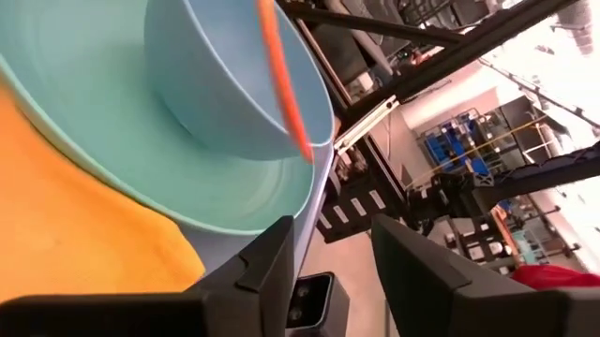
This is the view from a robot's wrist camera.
Closer to the TCP: the turquoise plate at pixel (x=73, y=66) or the blue bowl at pixel (x=209, y=73)?
=> the blue bowl
